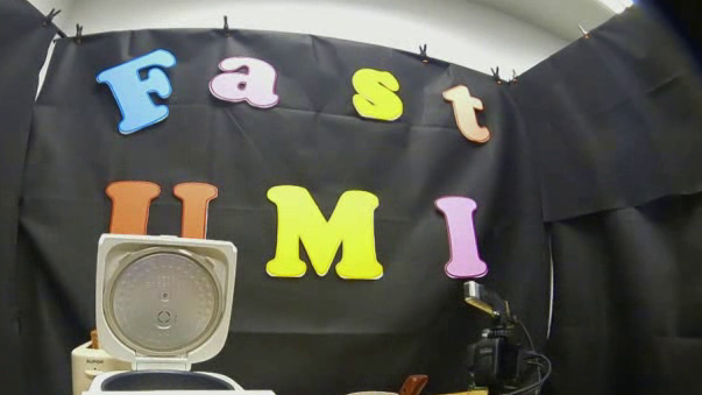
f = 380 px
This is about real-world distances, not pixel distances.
The estimated distance from the spot at (130, 170) to the spot at (170, 246) is 53 cm.
Looking at the spot at (285, 317) and the spot at (363, 218), the camera sits closer to the spot at (285, 317).
From the viewpoint of this photo, the spot at (278, 143) is 106 cm away.
From the lens, the spot at (482, 237) is about 113 cm away.
Relative to the spot at (170, 246), the spot at (130, 170) is further back by 38 cm.
The real-world distance between the spot at (278, 143) and the spot at (285, 317) is approximately 55 cm.
